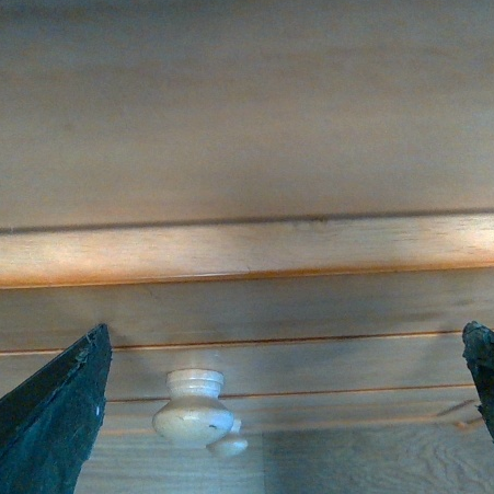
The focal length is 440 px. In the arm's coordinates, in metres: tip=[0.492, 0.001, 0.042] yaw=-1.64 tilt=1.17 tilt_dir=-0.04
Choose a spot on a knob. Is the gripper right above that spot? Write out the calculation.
Knob: pixel (192, 408)
Going straight down, the gripper lands at: (279, 334)
Error right in the image ~ -0.022 m
Error up in the image ~ -0.011 m
Image right, in the arm's axes = (cos(yaw), sin(yaw)) = (cos(-1.64), sin(-1.64)) = (-0.069, -0.998)
Image up, in the arm's axes = (-sin(yaw), cos(yaw)) = (0.998, -0.069)
Move = error right * image right + error up * image up = -0.022 * (-0.069, -0.998) + (-0.011) * (0.998, -0.069) = (-0.009, 0.023) m
New position = tip + move = (0.492, 0.001) + (-0.009, 0.023) = (0.483, 0.024) m
Length of the move = sqrt((-0.009)**2 + 0.023**2) = 0.025 m
Lined up (within 0.02 m)? 0.025 >= 0.02, so no
